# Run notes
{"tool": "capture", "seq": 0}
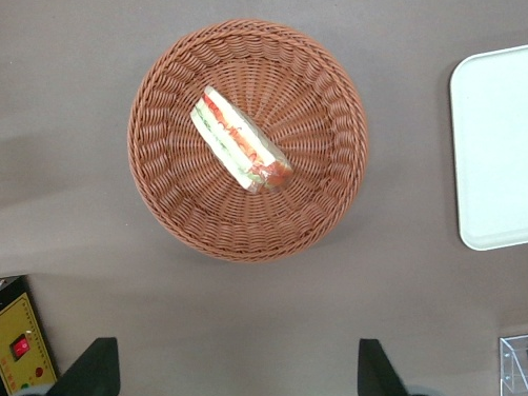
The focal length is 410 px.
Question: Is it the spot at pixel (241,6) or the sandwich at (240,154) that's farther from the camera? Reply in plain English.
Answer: The spot at pixel (241,6) is further away.

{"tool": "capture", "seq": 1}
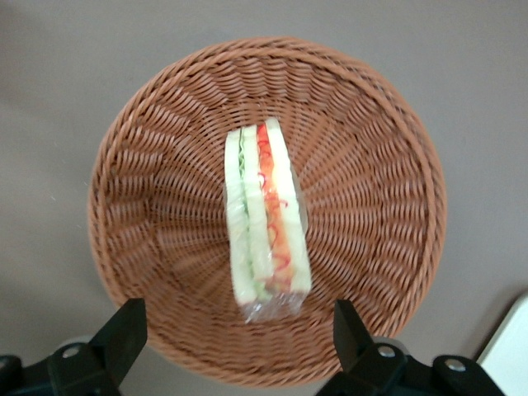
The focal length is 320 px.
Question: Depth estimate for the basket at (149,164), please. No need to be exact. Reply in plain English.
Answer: I'd say 287 millimeters.

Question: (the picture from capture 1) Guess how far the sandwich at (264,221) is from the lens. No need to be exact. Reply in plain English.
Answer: I'd estimate 212 millimeters.

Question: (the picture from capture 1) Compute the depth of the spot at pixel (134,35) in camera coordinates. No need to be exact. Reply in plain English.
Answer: Close to 290 millimeters.

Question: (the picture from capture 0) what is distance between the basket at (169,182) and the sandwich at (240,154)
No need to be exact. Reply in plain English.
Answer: I get 146 millimeters.

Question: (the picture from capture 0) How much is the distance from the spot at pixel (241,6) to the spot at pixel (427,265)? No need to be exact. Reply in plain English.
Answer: My estimate is 437 millimeters.

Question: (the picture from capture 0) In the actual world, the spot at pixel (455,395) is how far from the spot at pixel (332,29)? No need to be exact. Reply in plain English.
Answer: Best guess: 590 millimeters.

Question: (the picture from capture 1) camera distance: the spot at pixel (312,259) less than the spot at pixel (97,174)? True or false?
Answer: False

